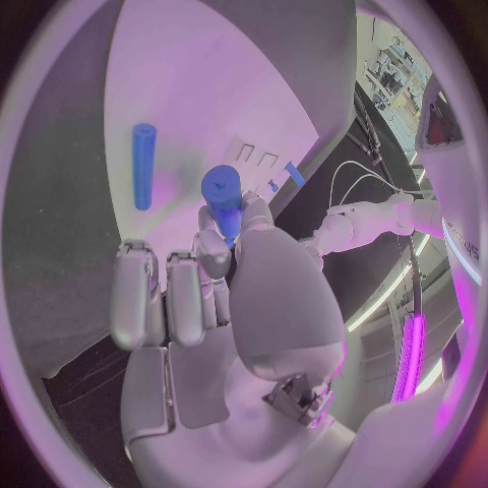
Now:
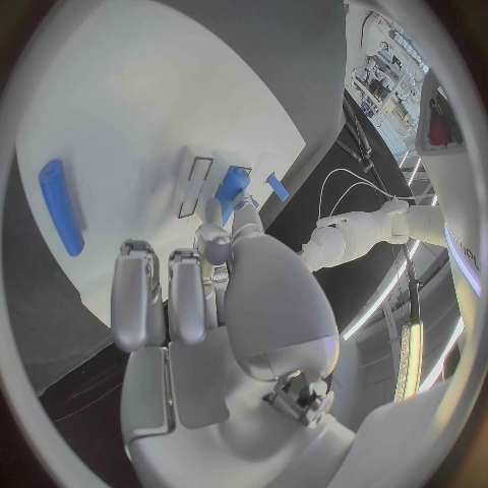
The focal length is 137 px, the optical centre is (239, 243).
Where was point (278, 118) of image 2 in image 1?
[299, 116]
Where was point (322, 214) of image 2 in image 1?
[333, 201]
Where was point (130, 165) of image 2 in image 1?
[198, 143]
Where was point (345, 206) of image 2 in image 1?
[354, 196]
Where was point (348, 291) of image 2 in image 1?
[354, 281]
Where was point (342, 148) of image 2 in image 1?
[352, 141]
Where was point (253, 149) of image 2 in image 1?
[278, 141]
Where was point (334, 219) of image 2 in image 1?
[344, 207]
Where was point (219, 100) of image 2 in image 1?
[262, 103]
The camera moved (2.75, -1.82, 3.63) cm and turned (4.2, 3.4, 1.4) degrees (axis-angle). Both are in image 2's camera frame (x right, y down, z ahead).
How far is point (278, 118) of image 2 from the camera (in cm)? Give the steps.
Same point in image 1: (299, 116)
Lens distortion: too large to triangulate
Depth ≈ 13.5 cm
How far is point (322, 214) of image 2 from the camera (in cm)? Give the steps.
Same point in image 1: (333, 201)
Lens distortion: too large to triangulate
Depth ≈ 65.2 cm
